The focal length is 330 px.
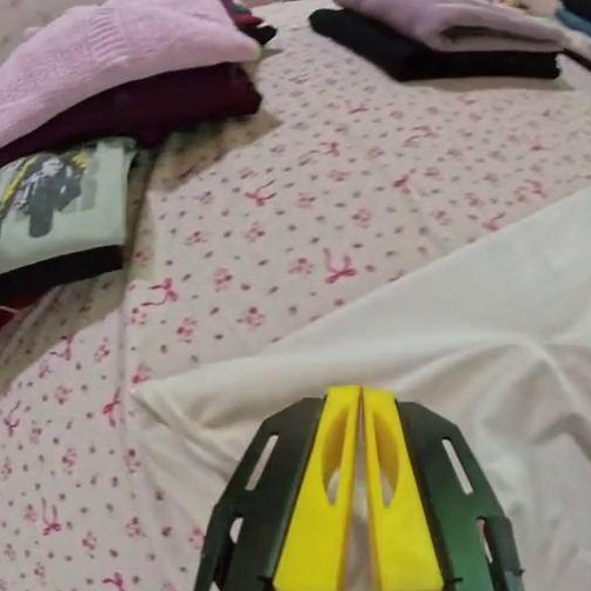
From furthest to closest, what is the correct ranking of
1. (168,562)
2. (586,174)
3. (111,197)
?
(586,174) > (111,197) > (168,562)

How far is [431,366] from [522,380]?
6.0 cm

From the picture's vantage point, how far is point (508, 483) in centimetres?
14.3

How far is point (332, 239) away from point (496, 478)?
20.3 cm

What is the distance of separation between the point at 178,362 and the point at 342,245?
0.145 metres

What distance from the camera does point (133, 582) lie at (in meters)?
0.154

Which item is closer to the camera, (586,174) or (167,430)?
(167,430)

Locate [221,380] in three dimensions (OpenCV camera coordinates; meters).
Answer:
(-0.048, 0.051, 0.204)

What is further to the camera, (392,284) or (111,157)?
(111,157)

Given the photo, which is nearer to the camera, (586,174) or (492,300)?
(492,300)

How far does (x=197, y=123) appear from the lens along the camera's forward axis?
1.190ft

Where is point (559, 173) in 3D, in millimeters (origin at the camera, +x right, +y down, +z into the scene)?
(270, -154, 281)

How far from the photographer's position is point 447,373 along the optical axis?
0.192 metres

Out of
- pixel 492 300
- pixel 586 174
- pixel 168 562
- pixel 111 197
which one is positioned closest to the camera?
pixel 168 562

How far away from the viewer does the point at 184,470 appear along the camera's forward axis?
0.178 metres

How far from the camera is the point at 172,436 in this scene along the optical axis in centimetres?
18.8

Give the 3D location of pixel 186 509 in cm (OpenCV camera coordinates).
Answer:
(-7.4, 12.5, 17.2)

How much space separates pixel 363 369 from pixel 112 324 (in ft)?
0.650

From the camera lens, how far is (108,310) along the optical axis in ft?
0.845

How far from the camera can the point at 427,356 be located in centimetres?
20.0

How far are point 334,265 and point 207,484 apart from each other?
17.1 centimetres

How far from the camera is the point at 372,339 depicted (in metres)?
0.210
